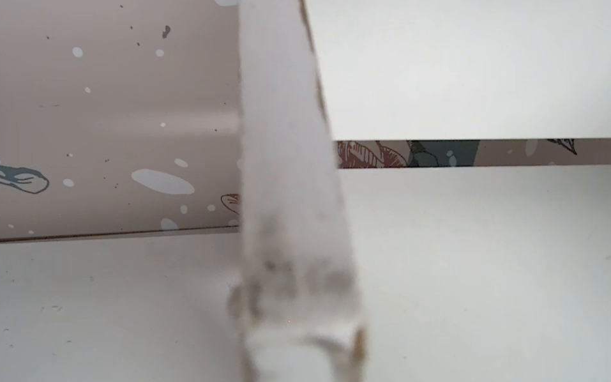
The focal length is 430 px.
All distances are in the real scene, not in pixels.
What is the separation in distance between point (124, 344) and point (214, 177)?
0.182m

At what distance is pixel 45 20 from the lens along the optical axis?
334 mm

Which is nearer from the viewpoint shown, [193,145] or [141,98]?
[141,98]

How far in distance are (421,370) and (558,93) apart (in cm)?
10.9

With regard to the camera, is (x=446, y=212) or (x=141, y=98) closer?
(x=446, y=212)

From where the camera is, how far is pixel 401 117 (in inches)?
6.56

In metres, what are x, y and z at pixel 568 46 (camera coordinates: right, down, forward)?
(0.089, -0.045, 0.154)

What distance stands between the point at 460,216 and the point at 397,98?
64 millimetres

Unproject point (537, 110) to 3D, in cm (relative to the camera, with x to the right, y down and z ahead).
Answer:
(9.0, -2.8, 17.3)

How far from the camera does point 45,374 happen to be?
36.5 cm

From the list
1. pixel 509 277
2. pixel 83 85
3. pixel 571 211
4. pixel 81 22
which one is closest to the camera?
pixel 509 277

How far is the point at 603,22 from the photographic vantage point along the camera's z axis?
0.149 meters

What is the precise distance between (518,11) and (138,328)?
0.387 meters

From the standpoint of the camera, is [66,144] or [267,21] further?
[66,144]

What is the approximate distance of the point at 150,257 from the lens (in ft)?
1.483

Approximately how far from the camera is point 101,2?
1.097 ft

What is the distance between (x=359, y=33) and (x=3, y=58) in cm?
33.6

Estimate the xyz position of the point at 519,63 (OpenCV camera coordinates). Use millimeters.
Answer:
(74, -41, 156)

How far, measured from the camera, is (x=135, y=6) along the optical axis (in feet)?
1.120

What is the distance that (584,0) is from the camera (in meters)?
0.143

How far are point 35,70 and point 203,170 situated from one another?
172 millimetres

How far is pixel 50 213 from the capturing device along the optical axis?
17.97 inches

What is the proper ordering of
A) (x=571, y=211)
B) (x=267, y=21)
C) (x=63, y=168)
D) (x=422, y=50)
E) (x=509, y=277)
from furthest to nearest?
(x=63, y=168) > (x=571, y=211) > (x=509, y=277) > (x=422, y=50) > (x=267, y=21)
